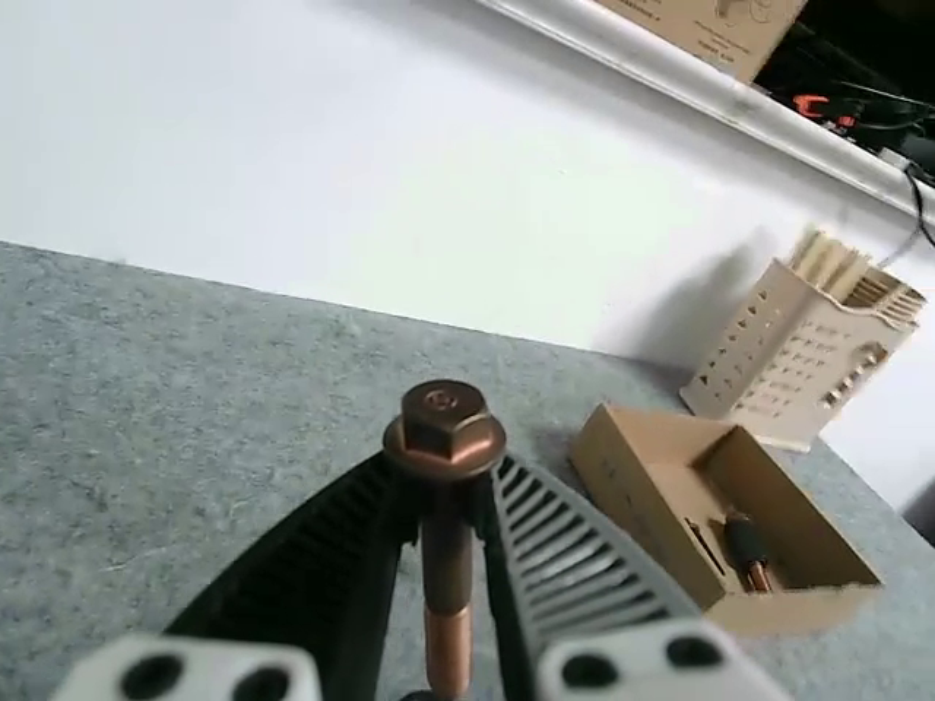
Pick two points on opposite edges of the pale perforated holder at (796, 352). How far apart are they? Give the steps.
True size ≈ 14.2 cm
Opposite edges: (741, 306), (857, 389)
Size in the image = √((857 − 741)² + (389 − 306)²) = 143 px
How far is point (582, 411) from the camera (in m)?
0.550
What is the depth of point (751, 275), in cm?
67.1
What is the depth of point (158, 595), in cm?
27.1
